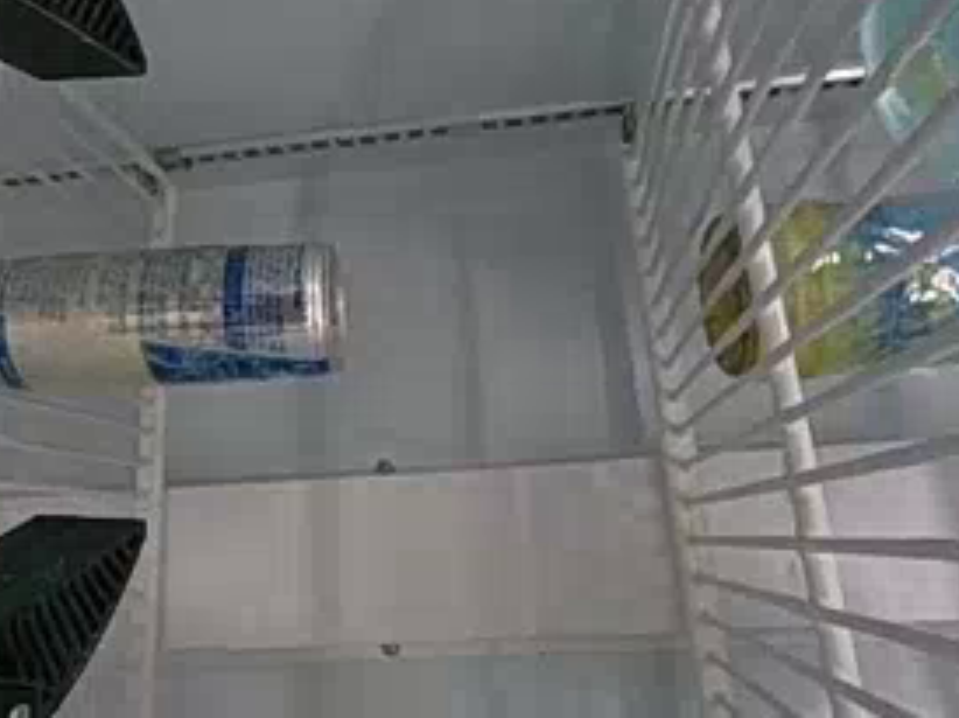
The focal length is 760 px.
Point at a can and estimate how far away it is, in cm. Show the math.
Location: (155, 316)
Edge pixels: (154, 248), (162, 381)
Span in the image = √((162 − 154)² + (381 − 248)²) = 133 px
Actual span ≈ 4.9 cm
Depth = focal length × actual span ÷ span in the image = 760 × 4.9 ÷ 133 = 28.0 cm
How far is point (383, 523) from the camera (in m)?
0.400
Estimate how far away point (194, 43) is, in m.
0.354
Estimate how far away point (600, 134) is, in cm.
44.3
